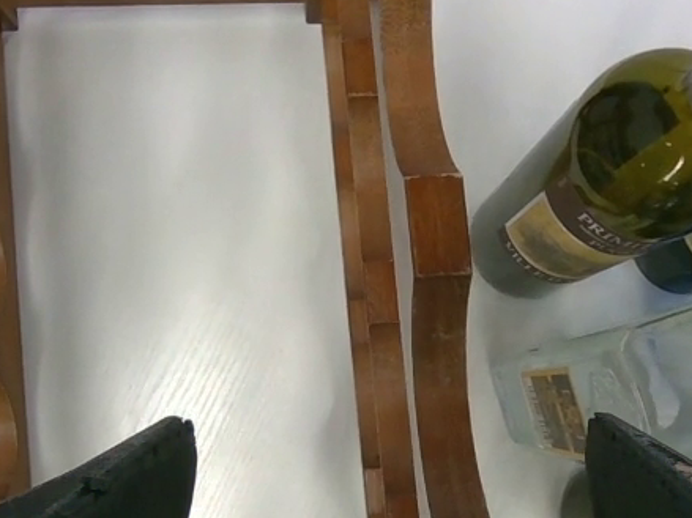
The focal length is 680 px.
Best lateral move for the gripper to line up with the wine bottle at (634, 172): right.
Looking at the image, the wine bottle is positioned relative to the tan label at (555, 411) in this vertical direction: up.
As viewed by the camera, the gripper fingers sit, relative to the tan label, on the left.
